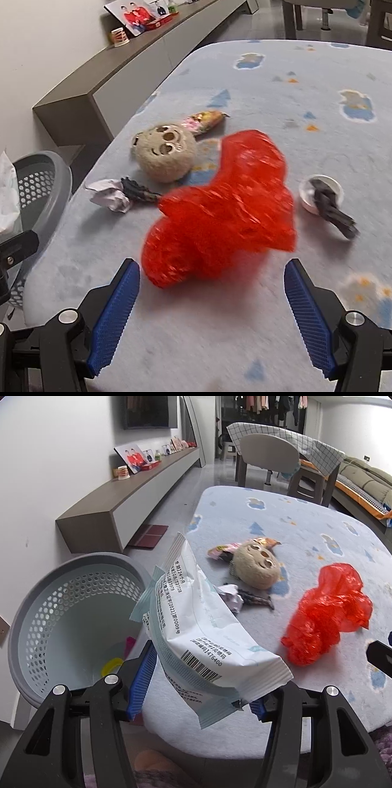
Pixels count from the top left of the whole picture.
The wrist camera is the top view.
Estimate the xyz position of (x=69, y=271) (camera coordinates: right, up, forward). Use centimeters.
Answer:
(-13.1, -7.6, 24.3)

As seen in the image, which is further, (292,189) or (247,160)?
(292,189)

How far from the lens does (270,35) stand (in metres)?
1.874

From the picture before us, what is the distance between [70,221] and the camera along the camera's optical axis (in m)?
0.288

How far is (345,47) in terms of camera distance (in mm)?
449

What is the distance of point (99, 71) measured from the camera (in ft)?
2.752

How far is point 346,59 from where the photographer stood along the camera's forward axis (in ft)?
1.336

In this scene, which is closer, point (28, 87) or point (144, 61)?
point (28, 87)

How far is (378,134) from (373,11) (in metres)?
1.421

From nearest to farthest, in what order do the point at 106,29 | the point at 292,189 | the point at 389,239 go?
the point at 389,239
the point at 292,189
the point at 106,29

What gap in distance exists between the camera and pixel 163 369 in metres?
0.165

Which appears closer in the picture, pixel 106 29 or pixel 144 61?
pixel 144 61

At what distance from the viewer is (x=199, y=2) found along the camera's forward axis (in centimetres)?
158.7

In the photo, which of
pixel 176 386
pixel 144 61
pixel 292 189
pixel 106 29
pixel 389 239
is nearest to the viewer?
pixel 176 386

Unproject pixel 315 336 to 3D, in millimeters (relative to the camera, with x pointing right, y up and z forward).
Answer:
(39, -47, 72)

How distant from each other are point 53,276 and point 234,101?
0.330m

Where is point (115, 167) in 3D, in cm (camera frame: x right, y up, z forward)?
(-10.5, 3.7, 33.3)

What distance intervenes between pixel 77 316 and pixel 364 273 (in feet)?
0.654

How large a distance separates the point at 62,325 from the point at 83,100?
81.3 centimetres

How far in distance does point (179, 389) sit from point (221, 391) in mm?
31

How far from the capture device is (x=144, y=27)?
1.139m

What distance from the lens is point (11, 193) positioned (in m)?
0.173

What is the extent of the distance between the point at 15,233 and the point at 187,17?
146.9 cm
